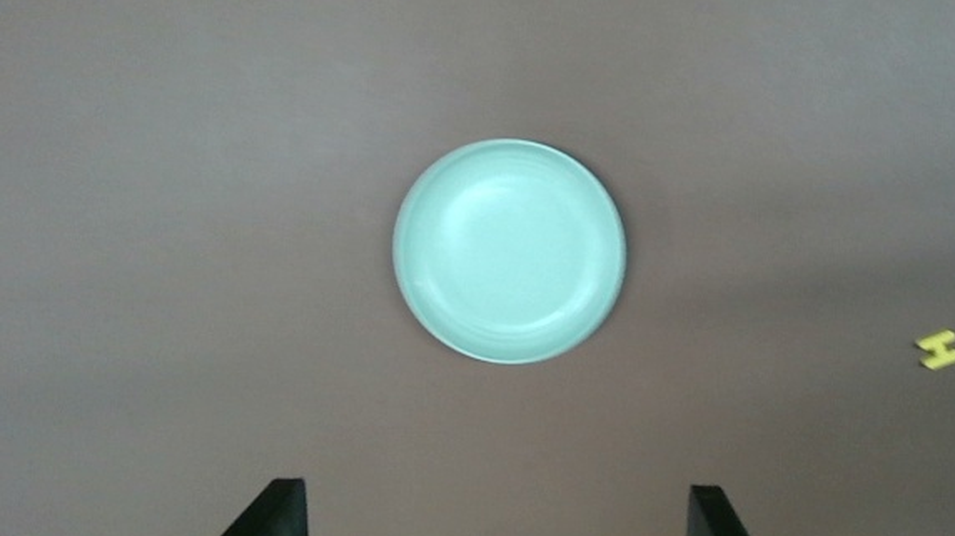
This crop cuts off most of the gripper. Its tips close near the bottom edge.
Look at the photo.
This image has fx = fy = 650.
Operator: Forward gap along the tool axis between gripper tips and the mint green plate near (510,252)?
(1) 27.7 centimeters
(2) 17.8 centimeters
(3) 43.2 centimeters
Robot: 3
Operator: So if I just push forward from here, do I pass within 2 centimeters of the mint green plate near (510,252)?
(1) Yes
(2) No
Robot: 2
